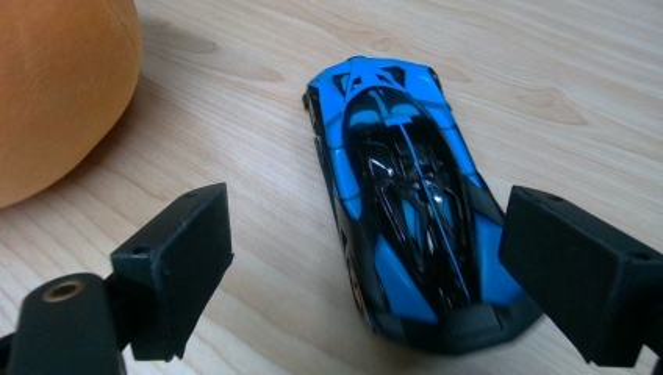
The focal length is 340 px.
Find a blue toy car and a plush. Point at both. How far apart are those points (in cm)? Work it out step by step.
Blue toy car: at (440, 300), depth ≈ 11.9 cm
Plush: at (69, 39), depth ≈ 11.9 cm
Gap in the image plane ≈ 16.0 cm
Depth gap = 11.9 - 11.9 = 0.0 cm
Total distance = sqrt(gap in the image plane^2 + depth gap^2) = sqrt(16.0^2 + 0.0^2) = 16.0 cm
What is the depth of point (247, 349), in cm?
13.4
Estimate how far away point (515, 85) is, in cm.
20.1
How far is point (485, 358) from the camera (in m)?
0.133
